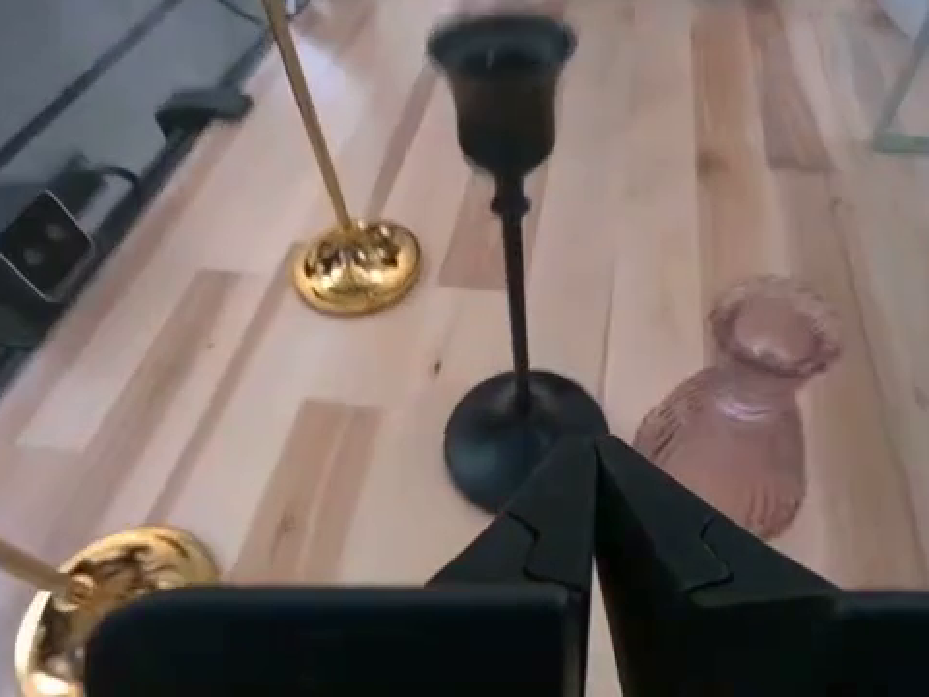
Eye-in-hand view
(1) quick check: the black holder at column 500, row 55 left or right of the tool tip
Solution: The black holder at column 500, row 55? left.
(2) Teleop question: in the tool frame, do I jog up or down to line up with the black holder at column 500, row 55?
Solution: It's up.
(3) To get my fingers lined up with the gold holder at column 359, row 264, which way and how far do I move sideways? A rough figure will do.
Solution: Something like 10 centimetres left.
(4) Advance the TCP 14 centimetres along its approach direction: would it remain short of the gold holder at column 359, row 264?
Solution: Yes
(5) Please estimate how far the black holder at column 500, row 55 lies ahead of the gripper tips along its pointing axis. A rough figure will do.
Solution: That'd be 5 centimetres.
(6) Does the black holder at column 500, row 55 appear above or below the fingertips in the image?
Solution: In the image, the black holder at column 500, row 55 is above the fingertips.
